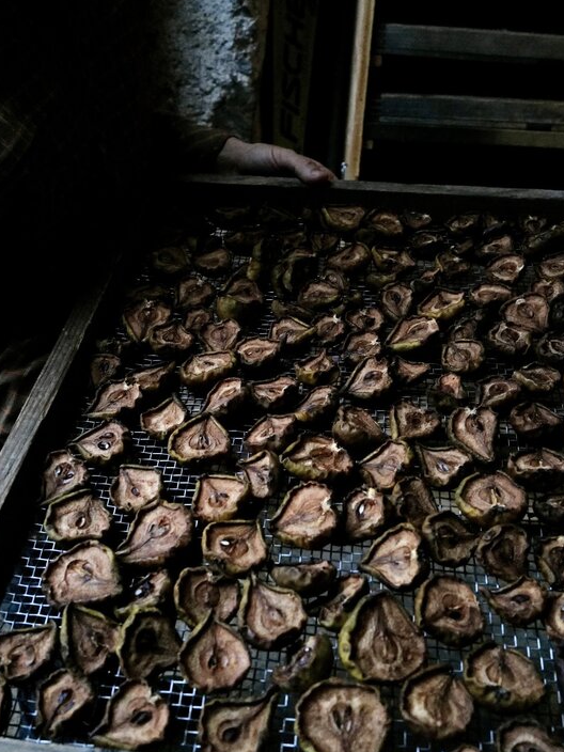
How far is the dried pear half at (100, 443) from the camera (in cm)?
68.4
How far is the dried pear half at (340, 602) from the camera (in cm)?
57.1
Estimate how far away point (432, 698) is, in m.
0.519
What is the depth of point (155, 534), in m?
0.613
